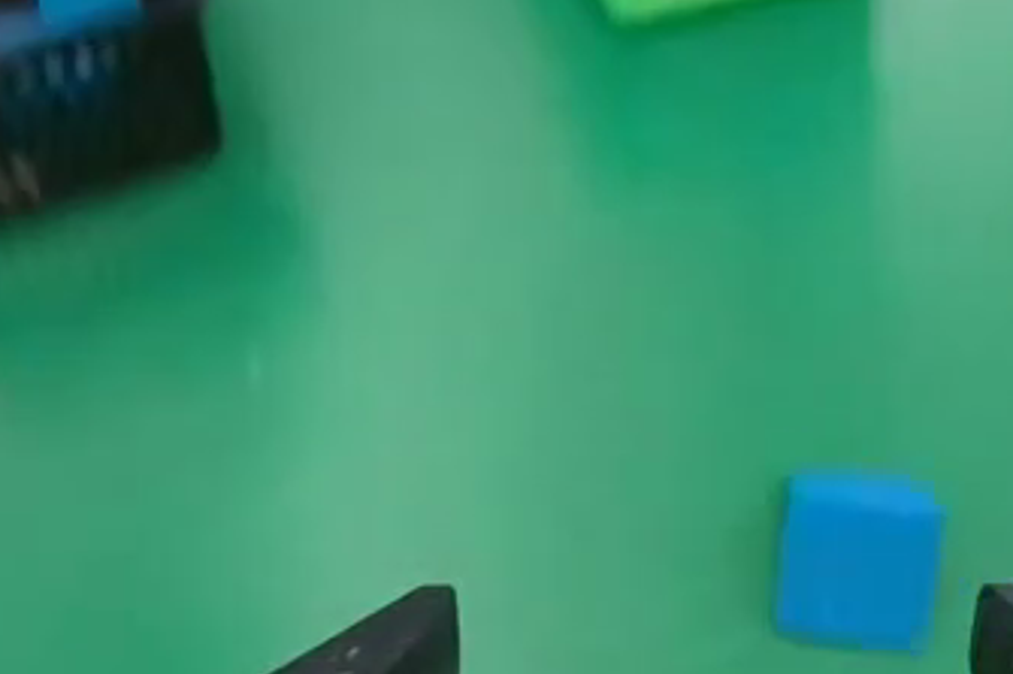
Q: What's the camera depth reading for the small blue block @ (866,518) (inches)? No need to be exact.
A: 8
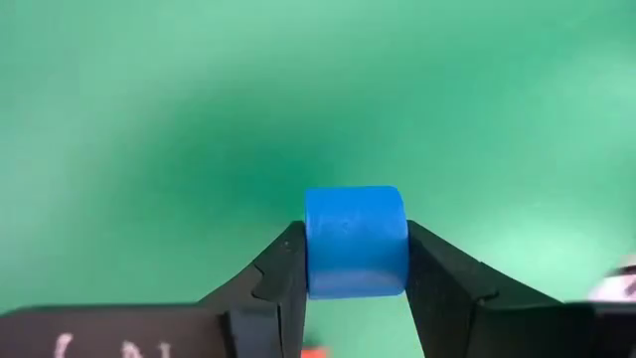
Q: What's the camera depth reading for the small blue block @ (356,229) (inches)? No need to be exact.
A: 3
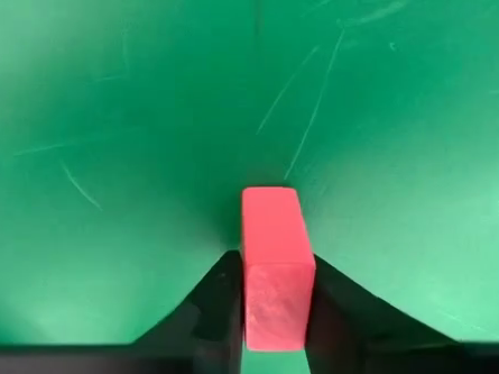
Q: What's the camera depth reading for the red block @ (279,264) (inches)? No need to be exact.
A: 3
